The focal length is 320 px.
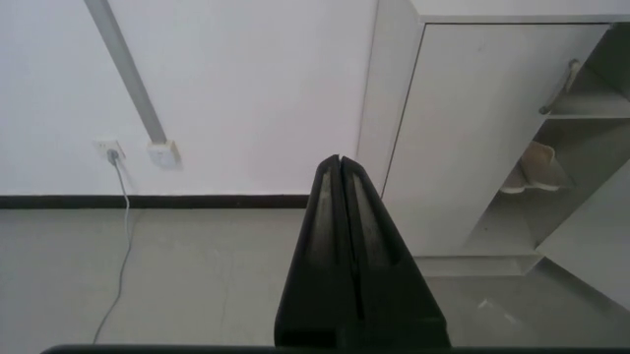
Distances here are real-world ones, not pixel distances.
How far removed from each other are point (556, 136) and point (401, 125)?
682 millimetres

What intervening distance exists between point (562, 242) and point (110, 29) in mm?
1350

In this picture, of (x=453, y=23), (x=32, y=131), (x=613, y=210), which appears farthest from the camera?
(x=32, y=131)

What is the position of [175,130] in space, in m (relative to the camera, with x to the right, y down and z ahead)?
(-0.430, -0.158, 1.010)

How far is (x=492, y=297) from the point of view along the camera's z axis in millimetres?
1103

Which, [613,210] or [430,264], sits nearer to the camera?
[613,210]

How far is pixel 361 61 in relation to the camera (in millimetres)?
851

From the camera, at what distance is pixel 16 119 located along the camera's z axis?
0.977 m

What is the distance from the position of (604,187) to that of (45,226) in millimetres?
1823

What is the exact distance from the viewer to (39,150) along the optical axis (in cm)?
107.0

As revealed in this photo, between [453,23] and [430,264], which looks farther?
[430,264]

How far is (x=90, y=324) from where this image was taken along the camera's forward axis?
40.66 inches

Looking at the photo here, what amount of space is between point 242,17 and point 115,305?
98.9 centimetres

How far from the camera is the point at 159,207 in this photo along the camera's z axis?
129.6 centimetres

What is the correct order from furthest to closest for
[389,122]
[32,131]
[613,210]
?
[32,131]
[613,210]
[389,122]

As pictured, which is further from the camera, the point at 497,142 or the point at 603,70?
the point at 603,70

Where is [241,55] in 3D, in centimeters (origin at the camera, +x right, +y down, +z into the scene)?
(-18.5, -32.5, 83.6)

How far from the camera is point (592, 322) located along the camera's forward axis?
3.470ft

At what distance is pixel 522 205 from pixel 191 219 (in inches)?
48.19

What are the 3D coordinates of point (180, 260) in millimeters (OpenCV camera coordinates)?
(-480, 288, 1167)

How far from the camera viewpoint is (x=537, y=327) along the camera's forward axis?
104.5 centimetres

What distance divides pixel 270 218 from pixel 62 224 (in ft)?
2.658

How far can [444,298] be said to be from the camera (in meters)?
1.096
